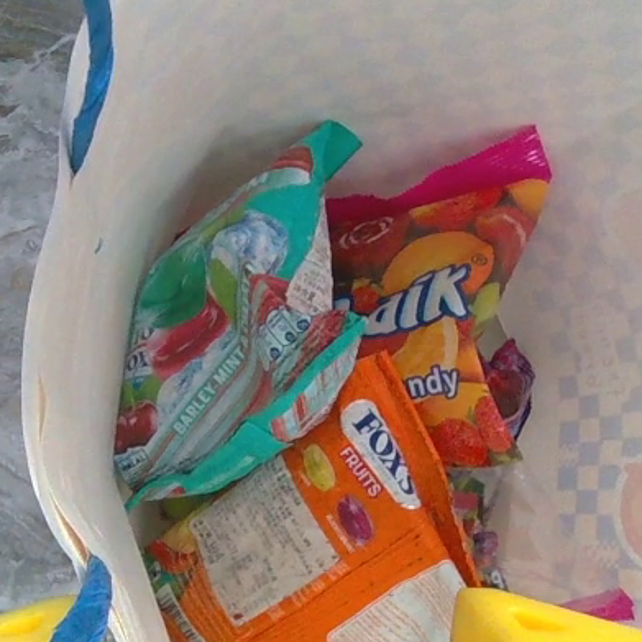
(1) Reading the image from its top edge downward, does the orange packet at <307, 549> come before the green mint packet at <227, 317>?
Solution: no
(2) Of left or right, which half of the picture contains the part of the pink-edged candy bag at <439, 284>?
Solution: right
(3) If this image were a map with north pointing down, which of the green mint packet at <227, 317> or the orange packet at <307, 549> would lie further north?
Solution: the orange packet
